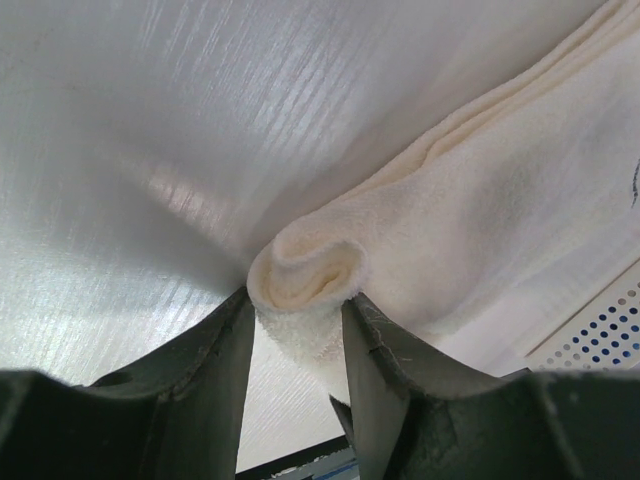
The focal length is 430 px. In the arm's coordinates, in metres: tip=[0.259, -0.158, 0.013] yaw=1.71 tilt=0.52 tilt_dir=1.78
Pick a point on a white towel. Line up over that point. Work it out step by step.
White towel: at (575, 140)
Spot straight below the gripper: (294, 292)
Gap right in the image ~ 0.134 m
Gap up in the image ~ 0.018 m
Image right, in the arm's axes = (cos(yaw), sin(yaw)) = (cos(1.71), sin(1.71)) = (-0.139, 0.990)
Image up, in the arm's axes = (-sin(yaw), cos(yaw)) = (-0.990, -0.139)
Move = gap right * image right + gap up * image up = 0.134 * (-0.139, 0.990) + 0.018 * (-0.990, -0.139) = (-0.036, 0.130) m
New position = tip + move = (0.259, -0.158) + (-0.036, 0.130) = (0.223, -0.028) m
Length of the move = sqrt((-0.036)**2 + 0.130**2) = 0.135 m
Lined up before moving (within 0.02 m)? 0.135 >= 0.02, so no
